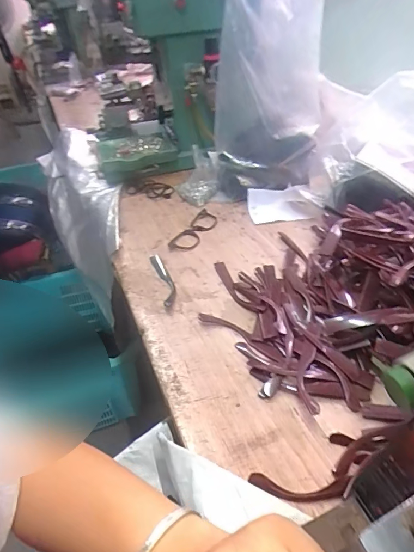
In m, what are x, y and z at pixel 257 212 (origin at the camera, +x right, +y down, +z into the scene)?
(0.107, -0.136, 0.810)

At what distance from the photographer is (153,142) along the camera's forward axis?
101.0 centimetres

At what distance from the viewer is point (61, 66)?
6.190 feet

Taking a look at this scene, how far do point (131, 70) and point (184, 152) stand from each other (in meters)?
1.161

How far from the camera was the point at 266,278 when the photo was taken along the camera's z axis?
622 mm

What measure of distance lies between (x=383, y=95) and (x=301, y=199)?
242mm

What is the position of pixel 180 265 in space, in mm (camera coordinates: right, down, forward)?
(-48, -18, 687)

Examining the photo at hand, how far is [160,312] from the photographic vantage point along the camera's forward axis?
1.965 feet

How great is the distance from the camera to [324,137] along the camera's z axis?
80.1cm

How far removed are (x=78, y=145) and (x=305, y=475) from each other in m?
1.167

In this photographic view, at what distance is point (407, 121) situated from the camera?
72.4 centimetres

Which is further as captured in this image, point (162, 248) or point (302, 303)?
point (162, 248)

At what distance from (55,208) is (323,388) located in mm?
1118

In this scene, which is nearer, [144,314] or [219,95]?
[144,314]

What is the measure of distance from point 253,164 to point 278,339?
42.8 centimetres

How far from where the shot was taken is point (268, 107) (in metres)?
0.886

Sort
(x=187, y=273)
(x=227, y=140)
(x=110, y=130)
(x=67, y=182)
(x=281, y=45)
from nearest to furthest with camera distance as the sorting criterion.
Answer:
(x=187, y=273), (x=281, y=45), (x=227, y=140), (x=110, y=130), (x=67, y=182)

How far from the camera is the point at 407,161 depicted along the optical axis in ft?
2.308

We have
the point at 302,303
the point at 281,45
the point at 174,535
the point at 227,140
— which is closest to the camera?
the point at 174,535

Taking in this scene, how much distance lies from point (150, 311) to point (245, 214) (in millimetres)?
336

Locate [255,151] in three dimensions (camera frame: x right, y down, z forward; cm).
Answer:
(10.1, -26.1, 79.6)

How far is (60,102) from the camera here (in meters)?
1.751

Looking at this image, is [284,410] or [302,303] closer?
[284,410]
